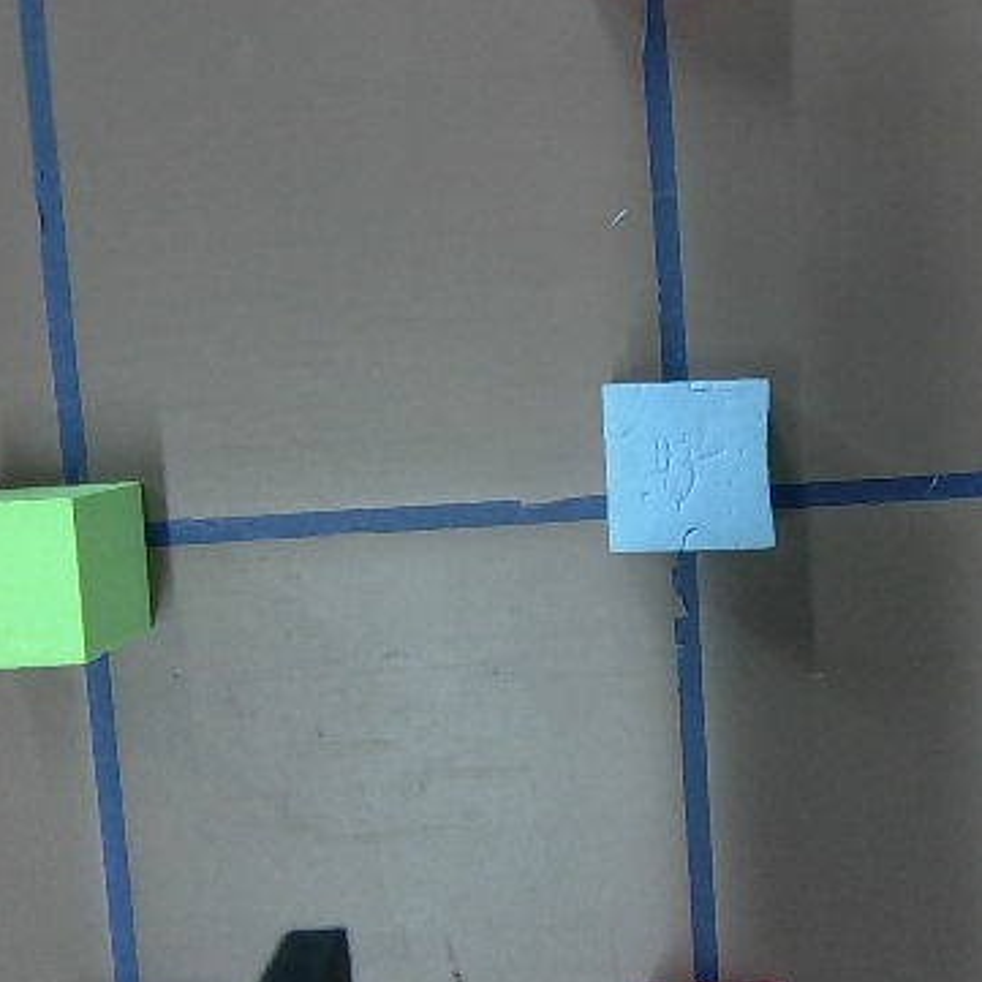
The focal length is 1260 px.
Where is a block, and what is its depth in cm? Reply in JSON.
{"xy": [28, 575], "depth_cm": 44.6}
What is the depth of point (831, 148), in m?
0.488
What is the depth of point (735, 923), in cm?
51.6
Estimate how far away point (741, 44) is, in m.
0.485
